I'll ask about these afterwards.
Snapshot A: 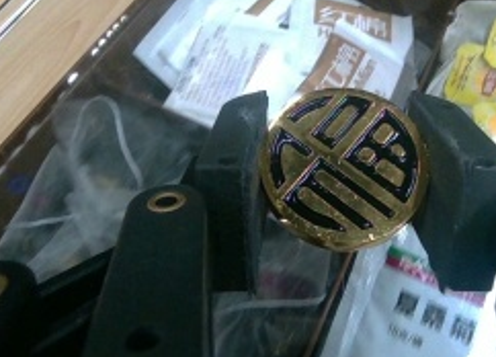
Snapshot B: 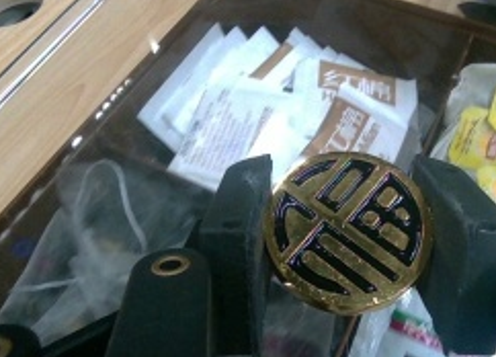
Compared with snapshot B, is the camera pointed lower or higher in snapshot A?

Lower

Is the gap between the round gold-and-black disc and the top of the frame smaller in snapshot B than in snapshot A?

No

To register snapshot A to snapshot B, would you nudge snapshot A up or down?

Down

